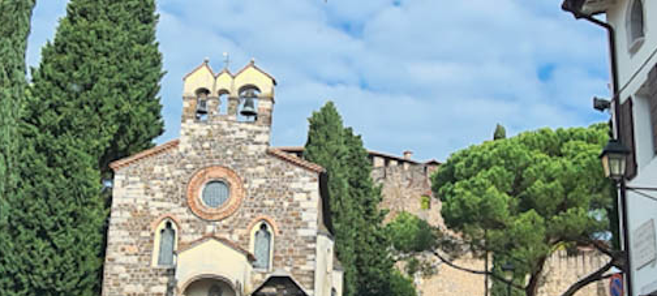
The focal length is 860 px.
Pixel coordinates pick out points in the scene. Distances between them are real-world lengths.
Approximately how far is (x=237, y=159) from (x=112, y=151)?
5.04 metres

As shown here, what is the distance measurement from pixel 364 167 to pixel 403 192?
83.1ft

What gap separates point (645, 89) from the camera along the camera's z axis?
501 inches

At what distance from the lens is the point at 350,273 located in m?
37.6

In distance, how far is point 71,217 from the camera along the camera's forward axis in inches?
1109

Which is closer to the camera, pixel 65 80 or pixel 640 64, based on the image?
pixel 640 64

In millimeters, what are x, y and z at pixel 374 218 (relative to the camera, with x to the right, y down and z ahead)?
(2141, 3331, 40978)

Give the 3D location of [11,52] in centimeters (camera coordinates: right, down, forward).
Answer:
(-970, -290, 2550)

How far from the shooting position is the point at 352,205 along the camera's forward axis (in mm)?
39281

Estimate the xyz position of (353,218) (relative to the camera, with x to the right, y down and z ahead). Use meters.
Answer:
(1.11, 3.20, 39.23)

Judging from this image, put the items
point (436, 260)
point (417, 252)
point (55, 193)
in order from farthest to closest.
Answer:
point (436, 260) → point (417, 252) → point (55, 193)

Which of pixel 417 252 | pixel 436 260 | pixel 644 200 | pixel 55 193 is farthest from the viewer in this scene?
pixel 436 260

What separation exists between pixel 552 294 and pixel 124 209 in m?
44.1

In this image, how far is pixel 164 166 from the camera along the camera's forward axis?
29.4 metres

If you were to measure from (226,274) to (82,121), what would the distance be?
24.3 ft

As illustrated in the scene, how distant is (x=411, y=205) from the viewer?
66600 mm

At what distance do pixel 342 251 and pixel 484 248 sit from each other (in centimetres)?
779

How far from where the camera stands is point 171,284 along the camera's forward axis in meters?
27.6

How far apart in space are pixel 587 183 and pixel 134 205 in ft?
49.8

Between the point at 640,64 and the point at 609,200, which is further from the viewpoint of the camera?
the point at 609,200

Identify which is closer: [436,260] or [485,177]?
[485,177]

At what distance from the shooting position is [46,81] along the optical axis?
29620 mm

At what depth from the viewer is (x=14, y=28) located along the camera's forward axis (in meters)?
25.8
